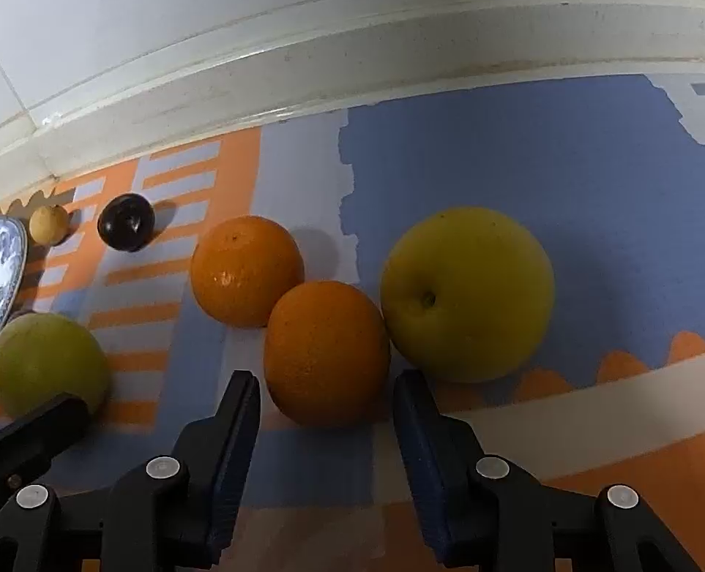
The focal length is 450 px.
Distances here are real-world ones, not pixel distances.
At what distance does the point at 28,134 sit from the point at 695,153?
43.8 cm

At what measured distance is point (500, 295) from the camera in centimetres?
10.4

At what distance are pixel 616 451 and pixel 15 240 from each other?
0.325 meters

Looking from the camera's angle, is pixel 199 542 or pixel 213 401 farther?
pixel 213 401

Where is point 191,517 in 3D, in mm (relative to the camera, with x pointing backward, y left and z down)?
(-69, 28, 41)

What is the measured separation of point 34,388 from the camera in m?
0.125

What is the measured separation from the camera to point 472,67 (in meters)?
0.247

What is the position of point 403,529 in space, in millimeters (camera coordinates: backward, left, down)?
(-109, -14, 66)

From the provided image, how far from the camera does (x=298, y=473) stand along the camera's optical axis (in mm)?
125

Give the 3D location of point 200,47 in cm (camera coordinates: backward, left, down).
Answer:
(-24.3, 9.4, -15.0)

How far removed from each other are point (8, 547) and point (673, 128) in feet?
0.958

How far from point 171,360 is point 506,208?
0.146 m

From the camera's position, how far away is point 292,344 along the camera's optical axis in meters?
0.112

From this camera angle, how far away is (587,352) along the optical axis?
5.09 inches

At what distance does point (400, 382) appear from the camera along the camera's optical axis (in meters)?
0.112

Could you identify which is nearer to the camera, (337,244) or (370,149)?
(337,244)

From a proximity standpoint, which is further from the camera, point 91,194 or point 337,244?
point 91,194

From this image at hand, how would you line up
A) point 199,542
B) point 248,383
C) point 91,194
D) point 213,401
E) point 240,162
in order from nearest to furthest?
point 199,542 → point 248,383 → point 213,401 → point 240,162 → point 91,194

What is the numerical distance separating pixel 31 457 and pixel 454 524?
11.6 cm

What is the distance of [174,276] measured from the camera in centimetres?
19.0

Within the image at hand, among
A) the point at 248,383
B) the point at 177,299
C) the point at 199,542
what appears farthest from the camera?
the point at 177,299

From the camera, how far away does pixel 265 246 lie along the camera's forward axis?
0.145 m
